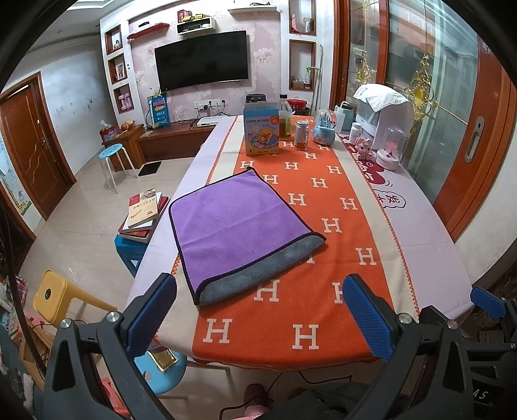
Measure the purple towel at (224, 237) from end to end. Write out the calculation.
Physical span ≈ 29.1 cm
Endpoints: (180, 257), (292, 209)
Apparent span = √((292 - 180)² + (257 - 209)²) = 122 px
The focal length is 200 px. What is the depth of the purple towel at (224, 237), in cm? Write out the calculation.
Distance = focal length · physical span / apparent span = 200 · 29.1 / 122 = 47.7 cm
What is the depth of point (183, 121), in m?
2.257
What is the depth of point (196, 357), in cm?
28.0
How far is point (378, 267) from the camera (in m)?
0.372
